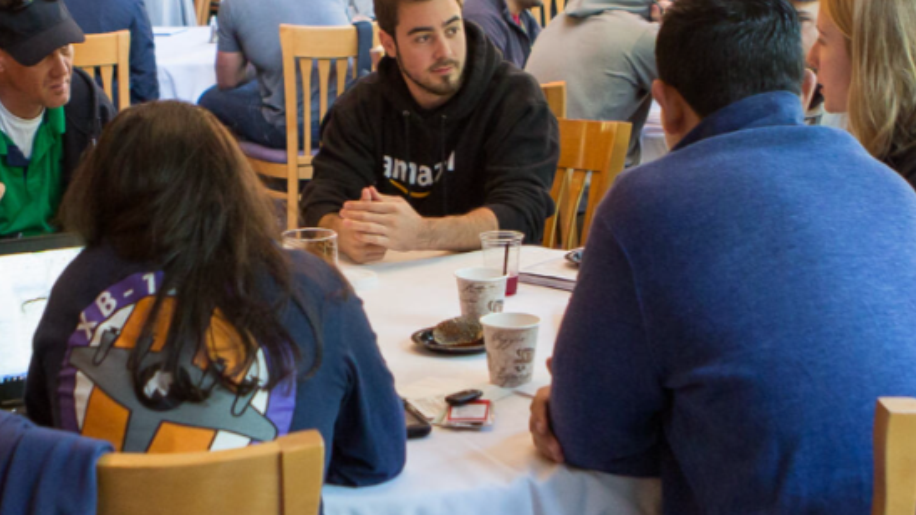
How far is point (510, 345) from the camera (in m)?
2.096
